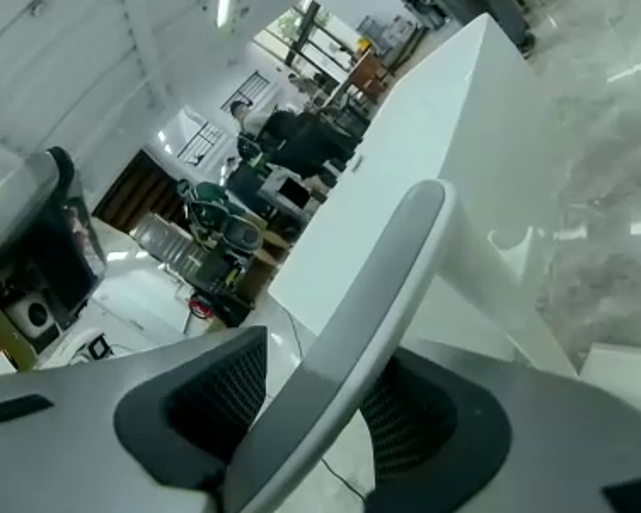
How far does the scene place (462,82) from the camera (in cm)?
61.8

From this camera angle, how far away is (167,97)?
2853mm

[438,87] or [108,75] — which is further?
[108,75]

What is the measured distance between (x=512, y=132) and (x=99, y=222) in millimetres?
4663

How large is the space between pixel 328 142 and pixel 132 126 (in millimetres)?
3143

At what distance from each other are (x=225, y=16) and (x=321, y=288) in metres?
3.51

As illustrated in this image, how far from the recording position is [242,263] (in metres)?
3.45

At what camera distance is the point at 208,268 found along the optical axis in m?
3.37

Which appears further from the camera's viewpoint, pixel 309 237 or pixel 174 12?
pixel 174 12

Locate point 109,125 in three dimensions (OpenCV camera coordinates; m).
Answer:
(-2.612, -1.505, 2.331)

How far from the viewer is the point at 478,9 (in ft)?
3.38

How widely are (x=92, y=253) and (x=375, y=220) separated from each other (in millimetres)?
608

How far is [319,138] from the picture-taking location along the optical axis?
1.53m

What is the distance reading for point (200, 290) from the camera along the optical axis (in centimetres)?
342.5

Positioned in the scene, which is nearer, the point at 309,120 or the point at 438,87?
the point at 438,87

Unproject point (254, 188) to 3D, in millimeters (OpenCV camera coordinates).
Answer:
(-973, -990, 3625)

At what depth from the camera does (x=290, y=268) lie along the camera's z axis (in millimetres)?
1053
